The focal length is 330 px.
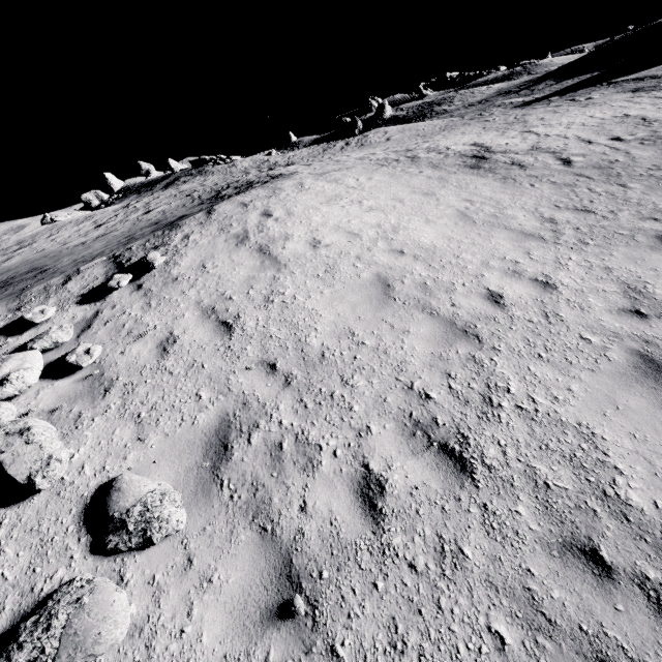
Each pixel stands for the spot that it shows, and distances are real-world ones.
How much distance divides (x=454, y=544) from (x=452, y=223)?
293 inches

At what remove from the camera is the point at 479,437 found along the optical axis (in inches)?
157

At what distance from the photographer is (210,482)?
13.0ft

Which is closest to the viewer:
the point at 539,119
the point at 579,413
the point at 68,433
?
the point at 579,413

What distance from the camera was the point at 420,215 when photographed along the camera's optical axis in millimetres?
9219

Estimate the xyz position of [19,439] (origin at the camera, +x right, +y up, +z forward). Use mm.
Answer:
(-3964, -1374, 4207)

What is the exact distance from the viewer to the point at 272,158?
34.3 metres

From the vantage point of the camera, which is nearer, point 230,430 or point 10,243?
point 230,430

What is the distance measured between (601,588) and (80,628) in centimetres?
460

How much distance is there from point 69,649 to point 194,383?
297 centimetres

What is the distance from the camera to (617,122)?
50.5 ft

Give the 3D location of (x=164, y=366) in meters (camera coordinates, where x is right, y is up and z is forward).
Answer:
(-2.73, -0.59, 5.43)

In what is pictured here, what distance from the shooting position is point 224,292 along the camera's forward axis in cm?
684

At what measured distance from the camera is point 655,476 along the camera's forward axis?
3.43 metres

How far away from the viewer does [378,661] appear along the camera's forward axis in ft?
8.95

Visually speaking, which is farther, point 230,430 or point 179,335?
point 179,335

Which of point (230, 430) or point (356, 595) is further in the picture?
point (230, 430)

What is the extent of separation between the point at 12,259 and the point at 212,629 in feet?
72.9

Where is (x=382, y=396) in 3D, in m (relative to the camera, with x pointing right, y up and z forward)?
(0.71, -0.91, 4.57)

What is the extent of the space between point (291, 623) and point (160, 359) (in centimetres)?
420

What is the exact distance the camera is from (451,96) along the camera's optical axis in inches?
2295

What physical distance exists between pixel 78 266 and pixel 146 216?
12043mm

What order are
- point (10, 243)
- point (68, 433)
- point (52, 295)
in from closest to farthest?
point (68, 433) → point (52, 295) → point (10, 243)
